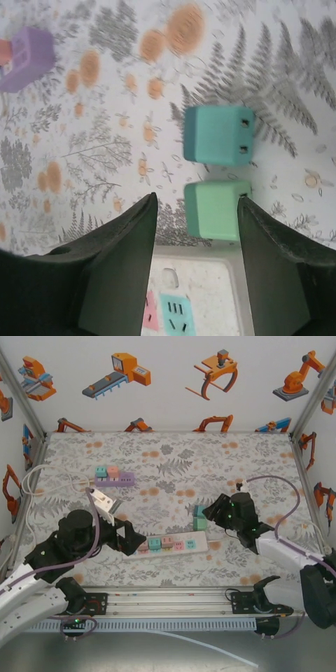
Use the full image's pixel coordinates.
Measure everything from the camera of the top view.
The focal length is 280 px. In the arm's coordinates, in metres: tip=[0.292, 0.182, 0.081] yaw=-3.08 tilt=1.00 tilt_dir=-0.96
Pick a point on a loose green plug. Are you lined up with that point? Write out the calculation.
Loose green plug: pixel (216, 209)
Where the gripper would land, going straight down: (249, 190)
Error right in the picture ≈ -0.016 m
Error up in the picture ≈ -0.012 m
Picture right, in the arm's axes = (cos(yaw), sin(yaw)) = (cos(-3.08), sin(-3.08)) = (-0.998, -0.062)
Picture up, in the arm's axes = (-sin(yaw), cos(yaw)) = (0.062, -0.998)
Move = error right × picture right + error up × picture up = -0.016 × (-0.998, -0.062) + (-0.012) × (0.062, -0.998) = (0.015, 0.013) m
Target = tip + move = (0.292, 0.182) + (0.015, 0.013) = (0.307, 0.195) m
Length of the move = √(0.015² + 0.013²) = 0.01985 m
Lined up (within 0.02 m)? 0.01985 < 0.02, so yes
